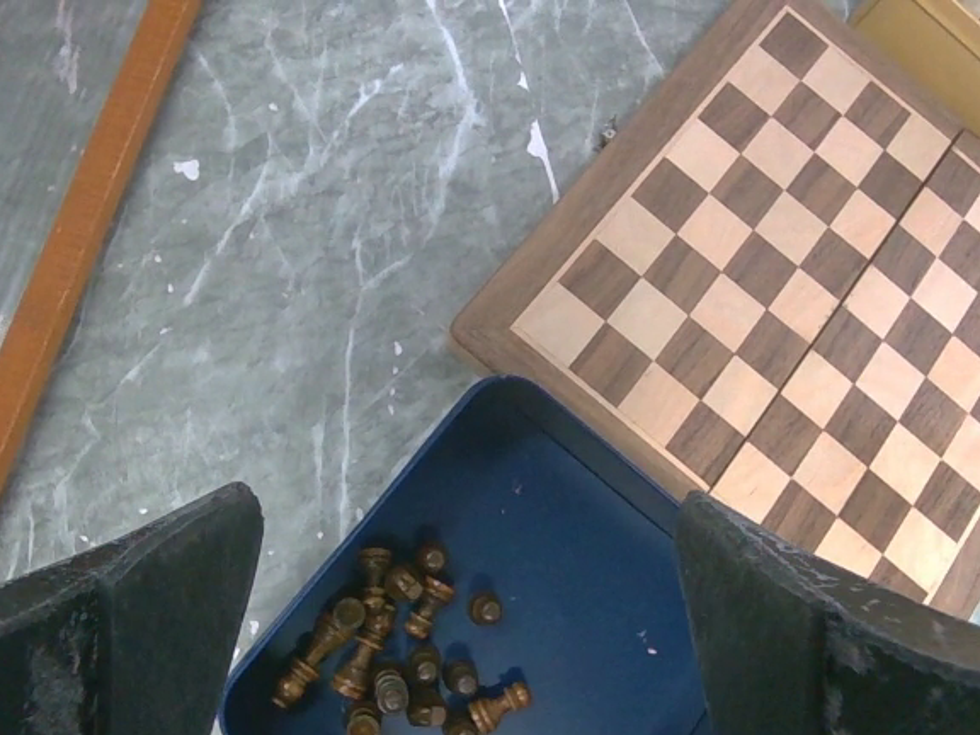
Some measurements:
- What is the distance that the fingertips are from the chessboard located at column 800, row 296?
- 287mm.
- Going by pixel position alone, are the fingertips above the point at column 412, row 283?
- No.
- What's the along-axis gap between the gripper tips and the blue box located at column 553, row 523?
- 102mm.
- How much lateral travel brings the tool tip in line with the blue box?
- Right by 33mm.
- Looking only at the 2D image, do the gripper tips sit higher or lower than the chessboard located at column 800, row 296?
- Lower.
